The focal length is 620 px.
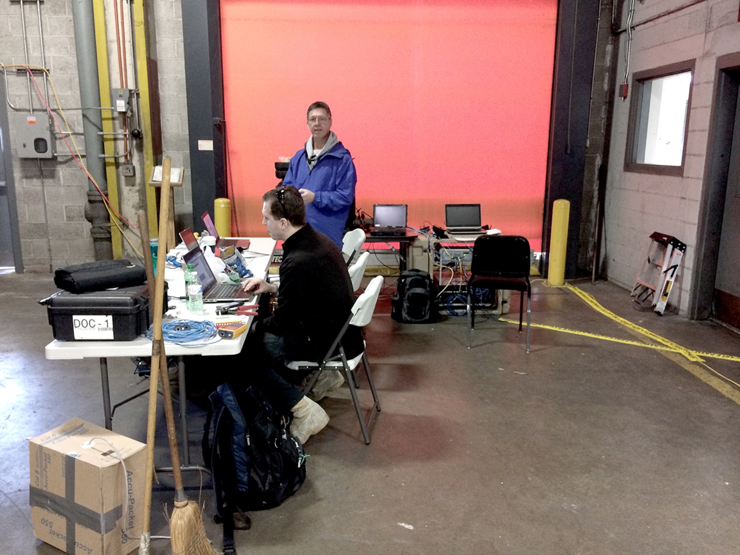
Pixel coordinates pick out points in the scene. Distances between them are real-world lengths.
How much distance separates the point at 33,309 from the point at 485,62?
4.83m

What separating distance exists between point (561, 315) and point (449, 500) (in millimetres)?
2996

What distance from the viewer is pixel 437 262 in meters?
5.31

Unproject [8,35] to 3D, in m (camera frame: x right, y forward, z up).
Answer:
(-3.50, 6.04, 2.35)

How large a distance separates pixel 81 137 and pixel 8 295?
1.74m

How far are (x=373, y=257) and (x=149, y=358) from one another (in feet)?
12.6

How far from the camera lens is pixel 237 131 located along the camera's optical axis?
6.43 meters

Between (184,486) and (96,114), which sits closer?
(184,486)

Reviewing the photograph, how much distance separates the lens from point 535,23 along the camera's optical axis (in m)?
6.29

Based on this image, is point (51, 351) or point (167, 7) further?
point (167, 7)

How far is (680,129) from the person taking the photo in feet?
18.4

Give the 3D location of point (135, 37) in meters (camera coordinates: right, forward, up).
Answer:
(-2.26, 6.00, 2.31)

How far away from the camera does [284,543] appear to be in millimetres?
2281

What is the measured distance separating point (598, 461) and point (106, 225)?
525 centimetres

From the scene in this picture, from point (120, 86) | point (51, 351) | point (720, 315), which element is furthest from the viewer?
point (120, 86)

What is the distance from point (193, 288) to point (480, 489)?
1602mm

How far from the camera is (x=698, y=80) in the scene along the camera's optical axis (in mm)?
5020

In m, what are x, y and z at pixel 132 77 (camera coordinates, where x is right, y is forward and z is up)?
(-2.31, 6.08, 1.95)

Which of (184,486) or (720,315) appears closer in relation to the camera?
(184,486)

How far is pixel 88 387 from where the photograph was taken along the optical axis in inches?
143

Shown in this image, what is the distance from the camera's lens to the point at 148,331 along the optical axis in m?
2.46

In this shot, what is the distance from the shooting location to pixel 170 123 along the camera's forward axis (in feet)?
21.1

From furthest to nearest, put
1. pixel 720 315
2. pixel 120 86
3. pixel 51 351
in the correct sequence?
pixel 120 86, pixel 720 315, pixel 51 351
